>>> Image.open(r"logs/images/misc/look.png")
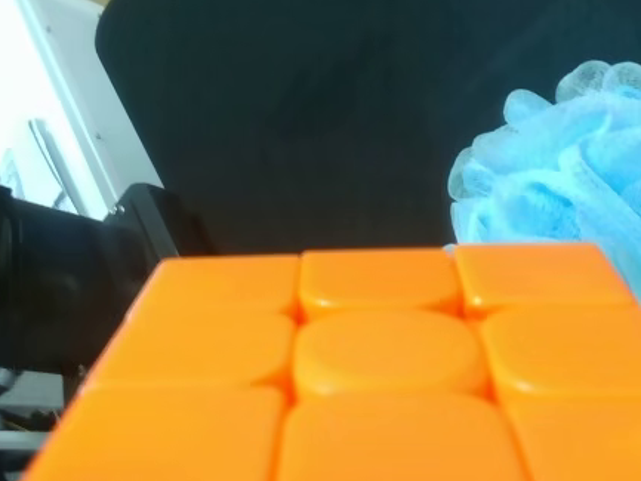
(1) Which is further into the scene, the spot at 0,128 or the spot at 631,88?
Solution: the spot at 0,128
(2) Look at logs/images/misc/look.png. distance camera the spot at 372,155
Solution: approx. 19.3 inches
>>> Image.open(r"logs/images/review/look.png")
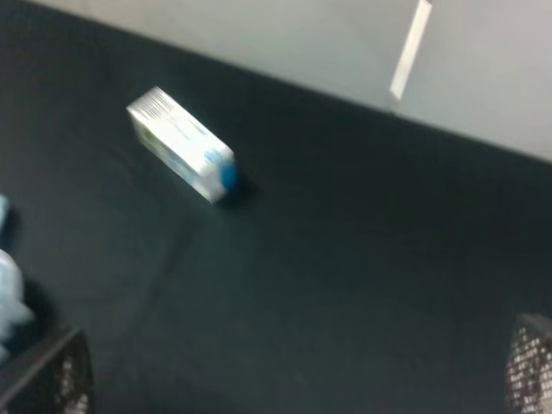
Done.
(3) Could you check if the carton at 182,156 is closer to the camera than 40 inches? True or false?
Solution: true
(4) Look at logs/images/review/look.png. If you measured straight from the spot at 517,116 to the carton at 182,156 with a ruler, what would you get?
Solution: approx. 13.8 inches
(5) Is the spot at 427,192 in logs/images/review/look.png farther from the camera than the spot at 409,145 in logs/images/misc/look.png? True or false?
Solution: true
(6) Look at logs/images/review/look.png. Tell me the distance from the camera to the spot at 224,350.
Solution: approx. 20.1 inches
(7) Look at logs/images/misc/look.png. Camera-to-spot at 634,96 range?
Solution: approx. 12.4 inches
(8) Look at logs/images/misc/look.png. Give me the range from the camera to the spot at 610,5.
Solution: approx. 16.2 inches
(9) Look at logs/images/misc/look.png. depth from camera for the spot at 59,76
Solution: approx. 53.5 inches
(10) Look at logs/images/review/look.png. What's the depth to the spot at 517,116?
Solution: approx. 22.6 inches
